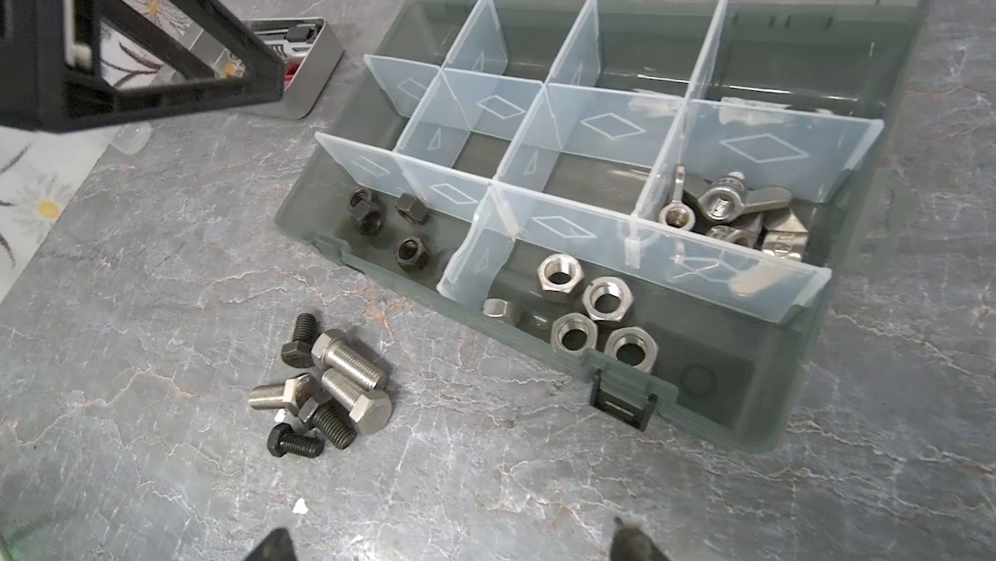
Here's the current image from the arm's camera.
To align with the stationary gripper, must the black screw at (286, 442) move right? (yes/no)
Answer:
Yes
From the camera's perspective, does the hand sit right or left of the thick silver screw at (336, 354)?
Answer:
Right
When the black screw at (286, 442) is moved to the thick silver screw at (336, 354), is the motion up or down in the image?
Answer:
Up
